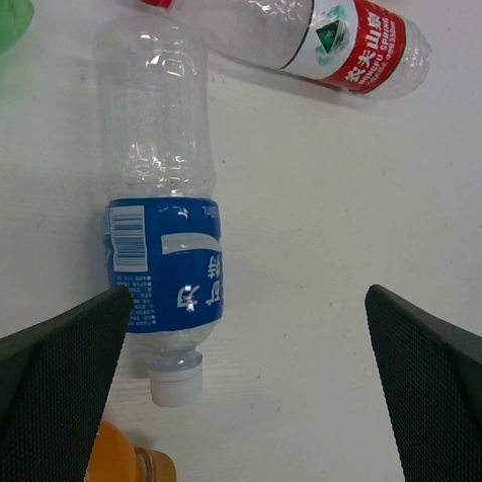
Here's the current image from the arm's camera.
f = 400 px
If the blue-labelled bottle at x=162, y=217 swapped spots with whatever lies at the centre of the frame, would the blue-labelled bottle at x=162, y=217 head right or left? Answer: Right.
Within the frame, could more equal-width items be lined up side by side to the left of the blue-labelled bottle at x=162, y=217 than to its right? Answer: No.
